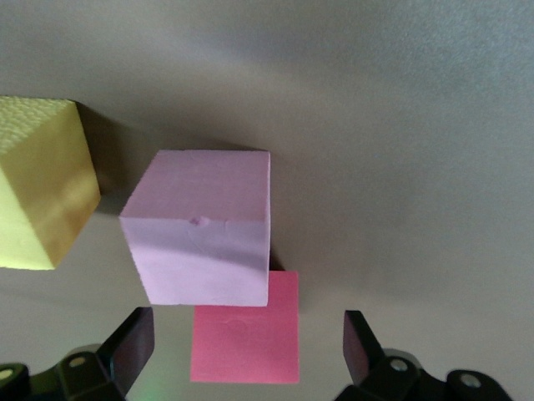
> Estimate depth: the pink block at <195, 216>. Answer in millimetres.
Approximately 135 millimetres
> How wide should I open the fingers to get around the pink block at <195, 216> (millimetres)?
Approximately 63 millimetres
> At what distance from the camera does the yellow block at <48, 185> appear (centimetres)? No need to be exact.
Approximately 15 centimetres
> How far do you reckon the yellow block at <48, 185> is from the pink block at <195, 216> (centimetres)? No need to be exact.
Approximately 7 centimetres
